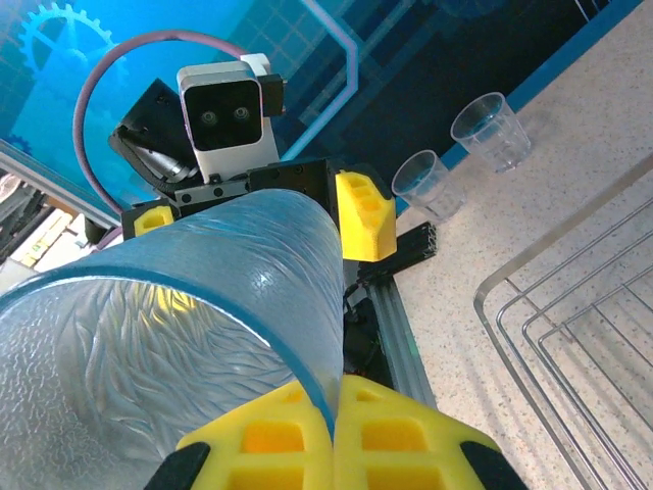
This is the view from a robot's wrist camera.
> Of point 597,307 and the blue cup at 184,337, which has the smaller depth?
The blue cup at 184,337.
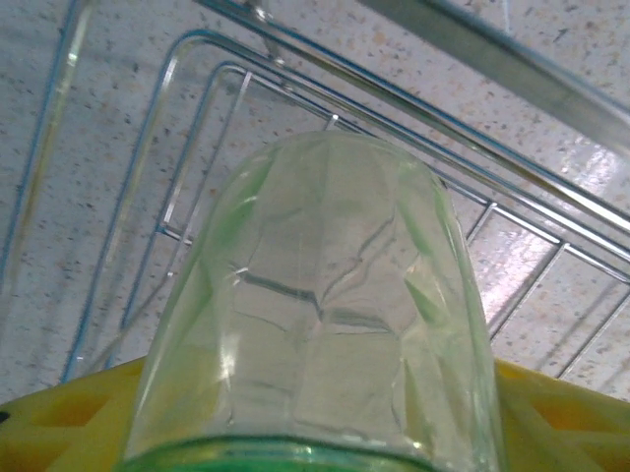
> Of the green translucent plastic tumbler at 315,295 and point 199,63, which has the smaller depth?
The green translucent plastic tumbler at 315,295.
